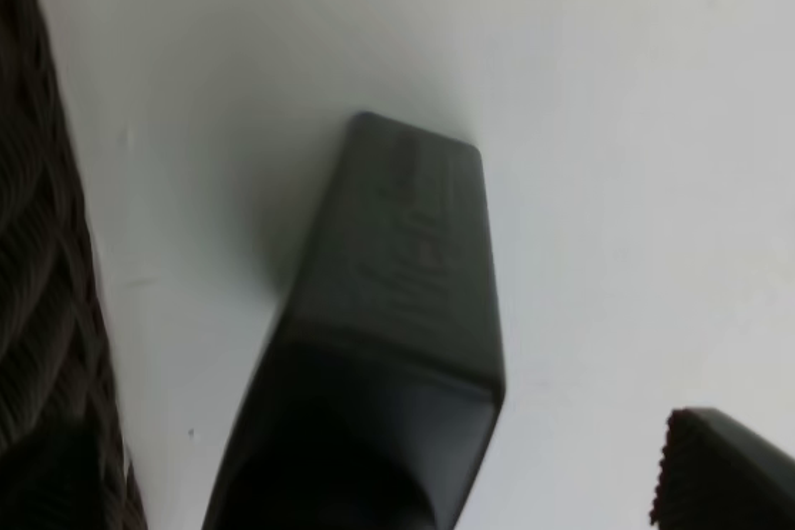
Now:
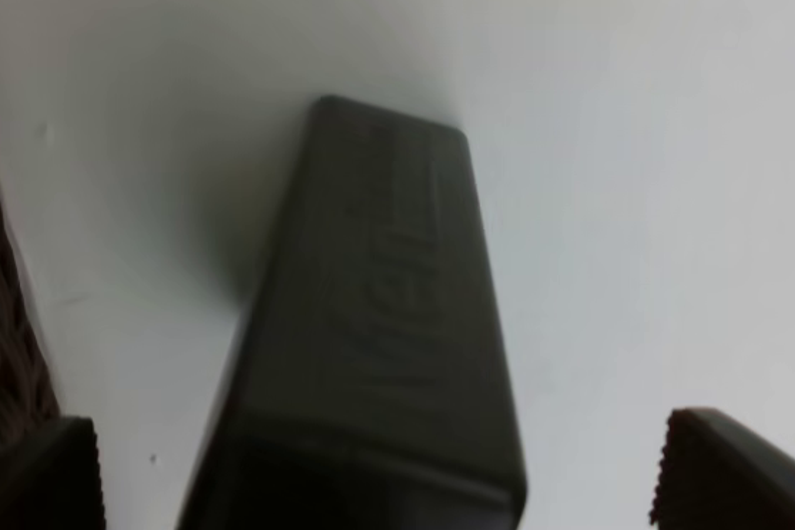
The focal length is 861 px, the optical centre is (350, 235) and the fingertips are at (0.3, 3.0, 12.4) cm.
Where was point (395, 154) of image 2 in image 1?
[418, 156]
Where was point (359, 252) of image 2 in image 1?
[386, 223]
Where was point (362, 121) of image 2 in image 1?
[392, 131]
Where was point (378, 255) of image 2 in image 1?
[400, 226]
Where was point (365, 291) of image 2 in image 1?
[389, 249]
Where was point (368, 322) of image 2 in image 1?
[390, 269]
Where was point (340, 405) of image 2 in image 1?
[367, 319]
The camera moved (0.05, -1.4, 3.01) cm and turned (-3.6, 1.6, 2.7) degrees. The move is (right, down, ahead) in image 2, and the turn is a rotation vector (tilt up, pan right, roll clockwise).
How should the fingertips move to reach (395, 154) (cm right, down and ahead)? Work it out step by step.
Match in image 1: (418, 156)
Lens distortion: small
With the camera's turn undone = (418, 156) rotated by (3.6, -1.6, -2.7) degrees = (389, 99)
Disparity in y = 99 - 154 = -55 px
Pixels from centre = 99 - 235 = -136 px
Depth = (focal length × move down - pixels from centre × move ahead) / disparity = (861 × (-1.4) - (-136) × 3.01) / (-55) = (-1205.4 - (-409.36)) / (-55) = -796.04 / (-55) = 14.5 cm
Right of the camera = (x - centre x) × depth / focal length = (395 - 350) × 14.5 / 861 = 0.8 cm
Down from the camera = (y - centre y) × depth / focal length = (154 - 235) × 14.5 / 861 = -1.4 cm
From the fingertips = (right, down, depth) - fingertips = (0.8, -1.4, 14.5) - (0.3, 3.0, 12.4) = (0.5, -4.4, 2.1) cm
Between the fingers? no
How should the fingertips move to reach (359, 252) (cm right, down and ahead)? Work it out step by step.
Match in image 1: (386, 223)
Lens distortion: small
With the camera's turn undone = (386, 223) rotated by (3.6, -1.6, -2.7) degrees = (360, 168)
Disparity in y = 168 - 252 = -84 px
Pixels from centre = 168 - 235 = -67 px
Depth = (focal length × move down - pixels from centre × move ahead) / disparity = (861 × (-1.4) - (-67) × 3.01) / (-84) = (-1205.4 - (-201.67)) / (-84) = -1003.73 / (-84) = 11.9 cm
Right of the camera = (x - centre x) × depth / focal length = (359 - 350) × 11.9 / 861 = 0.1 cm
Down from the camera = (y - centre y) × depth / focal length = (252 - 235) × 11.9 / 861 = 0.2 cm
From the fingertips = (right, down, depth) - fingertips = (0.1, 0.2, 11.9) - (0.3, 3.0, 12.4) = (-0.2, -2.8, -0.5) cm
Between the fingers? no
